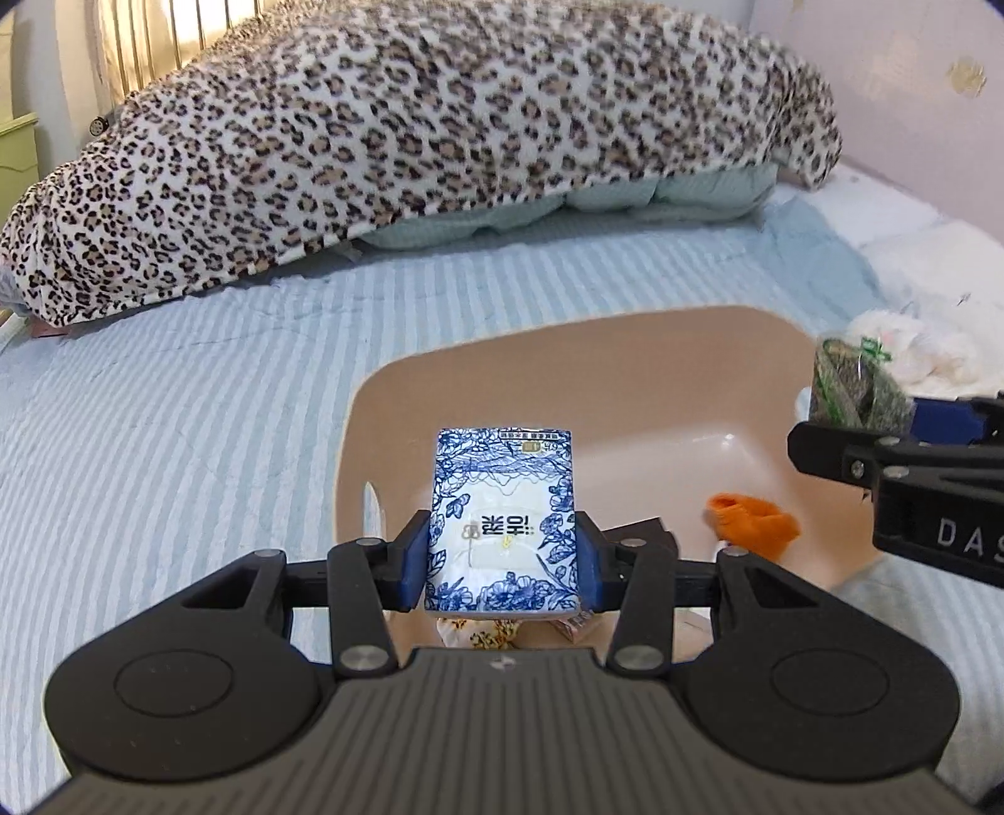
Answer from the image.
Is the blue-and-white floral tissue pack slimmer than 2cm? Answer yes or no.
No.
Imagine someone sliding the beige tub at column 678, row 405 over to the pale blue striped cover at column 169, row 442. Right or left, in the image?
left
For the beige tub at column 678, row 405 to reach the location of the blue-and-white floral tissue pack at column 503, row 504, what distances along the camera's left/right, up/down and forward/back are needed? (in centimetres) Positive means right and down and forward.
[-13.2, +2.9, -20.6]
